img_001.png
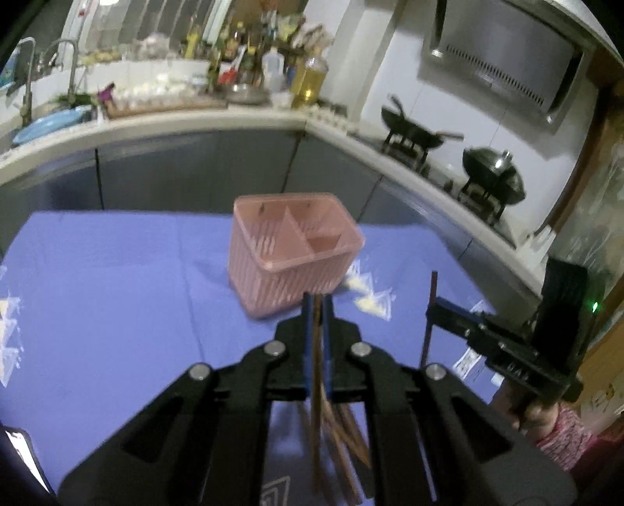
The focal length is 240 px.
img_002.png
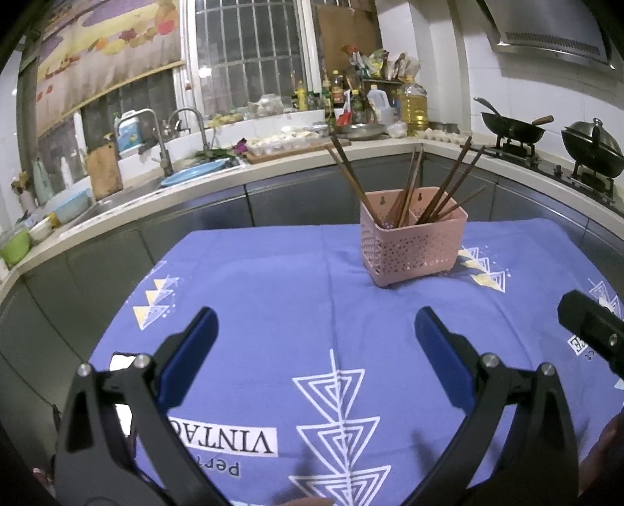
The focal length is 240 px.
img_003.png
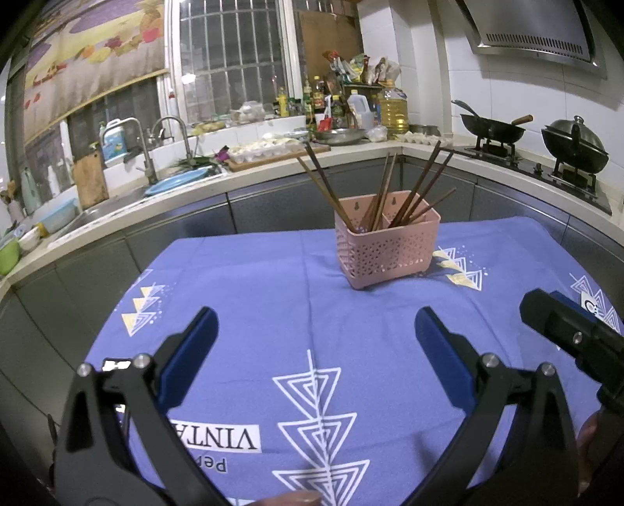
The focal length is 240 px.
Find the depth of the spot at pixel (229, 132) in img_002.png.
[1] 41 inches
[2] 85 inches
1

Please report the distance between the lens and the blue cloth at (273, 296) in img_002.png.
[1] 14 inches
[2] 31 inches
1

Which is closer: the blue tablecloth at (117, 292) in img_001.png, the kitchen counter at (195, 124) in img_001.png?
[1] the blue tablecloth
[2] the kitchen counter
1

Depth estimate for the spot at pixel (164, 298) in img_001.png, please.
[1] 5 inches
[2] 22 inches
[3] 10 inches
3

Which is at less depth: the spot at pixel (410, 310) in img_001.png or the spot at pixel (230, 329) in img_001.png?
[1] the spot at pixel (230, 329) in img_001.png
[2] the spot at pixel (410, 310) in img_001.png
1

